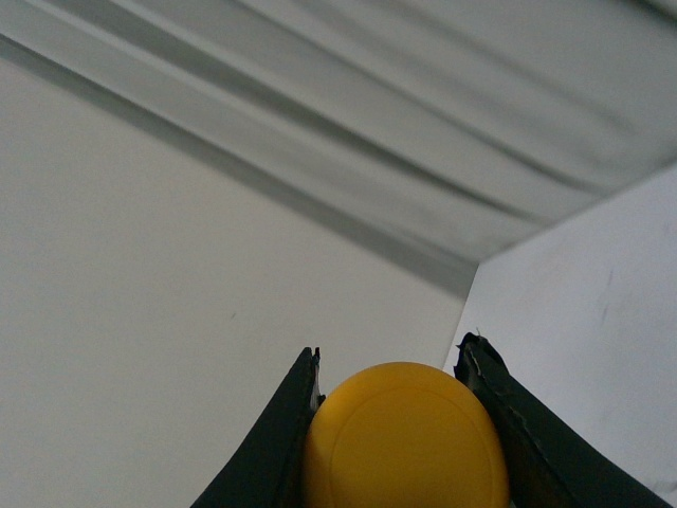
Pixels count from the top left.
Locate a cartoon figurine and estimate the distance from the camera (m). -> This photo doesn't show any cartoon figurine.
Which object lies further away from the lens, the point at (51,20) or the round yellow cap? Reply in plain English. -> The more distant is the point at (51,20).
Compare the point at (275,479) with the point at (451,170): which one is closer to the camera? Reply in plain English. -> Pretty sure it's the point at (275,479).
